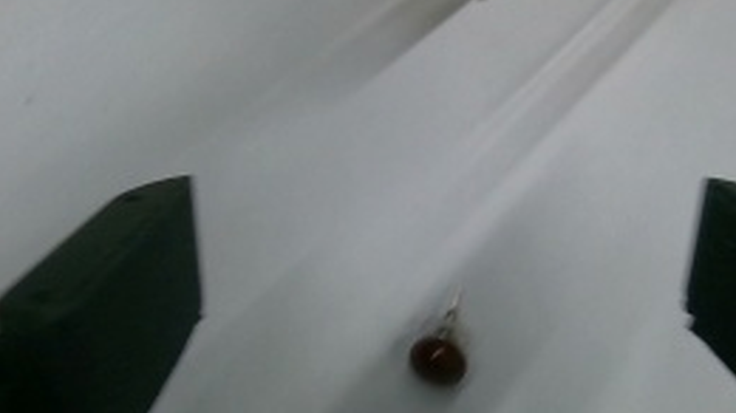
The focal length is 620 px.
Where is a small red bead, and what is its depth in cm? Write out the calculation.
Pixel: (437, 357)
Endpoints: (411, 362), (465, 362)
Span in the image = 465 − 411 = 54 px
Actual span ≈ 1.1 cm
Distance = focal length × actual span ÷ span in the image = 620 × 1.1 ÷ 54 = 12.6 cm
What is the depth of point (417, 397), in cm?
13.0
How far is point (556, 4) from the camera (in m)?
0.181
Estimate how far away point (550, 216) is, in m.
0.152
